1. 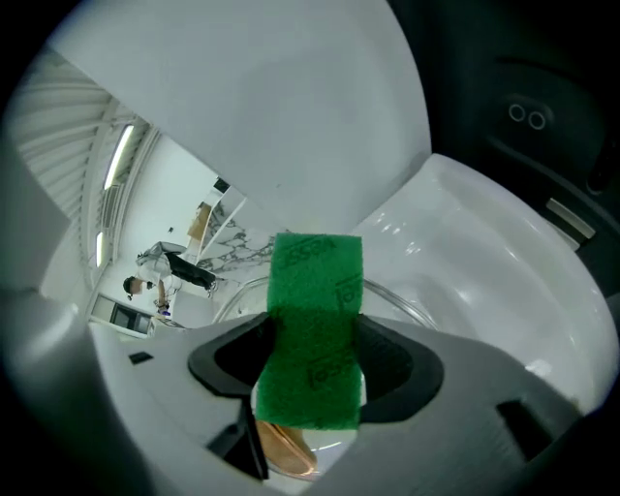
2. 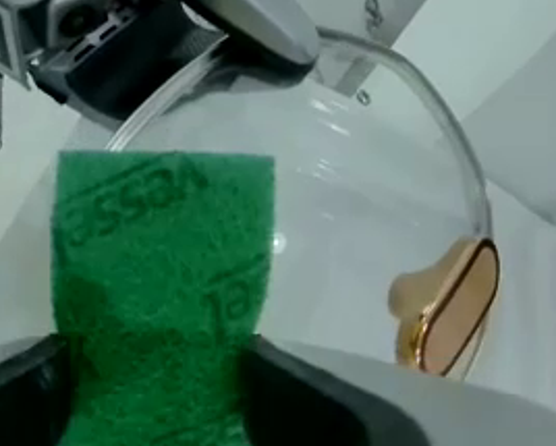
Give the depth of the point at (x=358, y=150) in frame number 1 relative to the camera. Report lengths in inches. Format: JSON {"answer_in": 5.1}
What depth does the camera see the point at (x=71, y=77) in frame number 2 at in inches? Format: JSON {"answer_in": 4.6}
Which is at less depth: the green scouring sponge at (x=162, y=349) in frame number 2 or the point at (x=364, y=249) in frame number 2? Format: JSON {"answer": "green scouring sponge at (x=162, y=349) in frame number 2"}
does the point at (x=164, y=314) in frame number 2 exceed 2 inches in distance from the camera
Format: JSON {"answer": true}
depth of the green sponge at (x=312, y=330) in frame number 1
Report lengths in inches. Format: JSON {"answer_in": 3.3}
